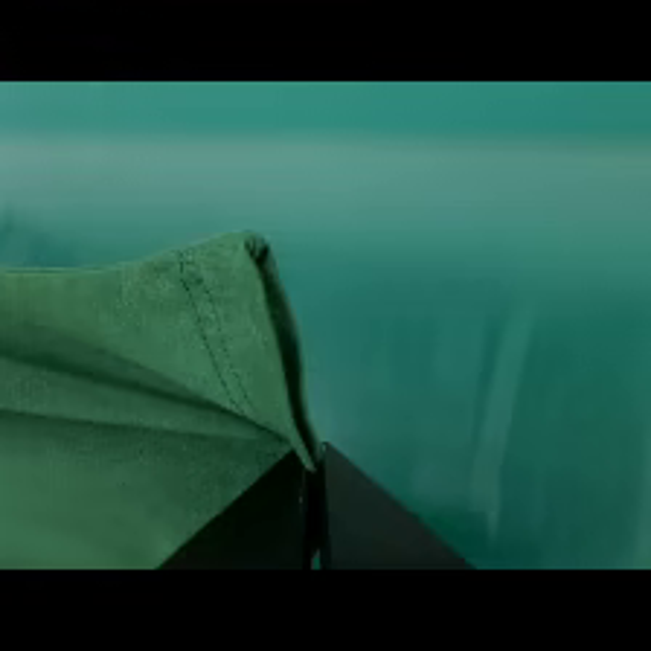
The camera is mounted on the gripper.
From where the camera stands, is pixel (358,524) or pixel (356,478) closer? pixel (358,524)
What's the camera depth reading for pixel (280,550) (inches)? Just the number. 4.3
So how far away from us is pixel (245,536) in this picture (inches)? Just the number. 4.5
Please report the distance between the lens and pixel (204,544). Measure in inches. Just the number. 4.4
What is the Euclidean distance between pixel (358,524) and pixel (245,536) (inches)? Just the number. 0.8
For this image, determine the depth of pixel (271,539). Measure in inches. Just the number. 4.4
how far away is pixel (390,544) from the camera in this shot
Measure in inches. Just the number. 4.3
